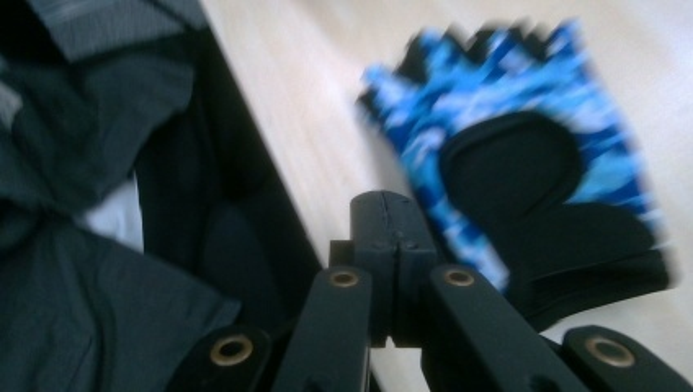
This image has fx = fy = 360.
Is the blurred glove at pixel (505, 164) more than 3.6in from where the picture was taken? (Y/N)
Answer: Y
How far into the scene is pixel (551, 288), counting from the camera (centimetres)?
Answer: 12.5
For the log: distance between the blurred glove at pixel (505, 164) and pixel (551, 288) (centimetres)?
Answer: 4.8
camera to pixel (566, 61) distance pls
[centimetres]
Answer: 14.0
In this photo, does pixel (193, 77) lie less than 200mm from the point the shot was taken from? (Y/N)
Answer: N
